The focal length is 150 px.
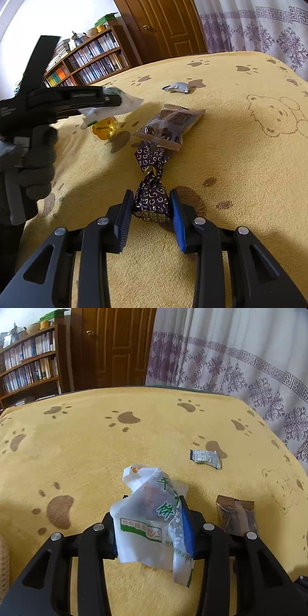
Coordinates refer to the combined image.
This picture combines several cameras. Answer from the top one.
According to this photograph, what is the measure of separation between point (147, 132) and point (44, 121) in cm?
11.9

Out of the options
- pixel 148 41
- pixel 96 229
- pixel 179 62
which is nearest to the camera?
pixel 96 229

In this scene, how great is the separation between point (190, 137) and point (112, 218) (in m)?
0.129

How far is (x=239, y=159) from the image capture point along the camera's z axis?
12.9cm

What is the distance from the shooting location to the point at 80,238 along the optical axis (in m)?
0.064

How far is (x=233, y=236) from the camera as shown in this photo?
0.064 meters

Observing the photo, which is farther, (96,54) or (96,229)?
(96,54)

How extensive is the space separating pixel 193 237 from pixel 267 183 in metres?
0.093

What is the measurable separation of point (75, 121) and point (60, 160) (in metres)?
0.133

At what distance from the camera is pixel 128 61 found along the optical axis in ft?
4.347

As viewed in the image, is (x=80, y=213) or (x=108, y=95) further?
(x=108, y=95)

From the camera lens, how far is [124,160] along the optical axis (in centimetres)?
18.3

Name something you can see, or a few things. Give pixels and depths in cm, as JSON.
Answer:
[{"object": "purple twist-wrapped candy", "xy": [151, 201], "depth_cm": 10.2}]

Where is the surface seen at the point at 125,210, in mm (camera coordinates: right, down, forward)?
(-18, 37, 88)

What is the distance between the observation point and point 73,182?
0.191m

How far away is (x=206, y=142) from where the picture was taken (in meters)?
0.158

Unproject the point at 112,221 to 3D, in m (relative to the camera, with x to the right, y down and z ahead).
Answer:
(-0.024, 0.040, 0.078)

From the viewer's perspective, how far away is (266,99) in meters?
0.168
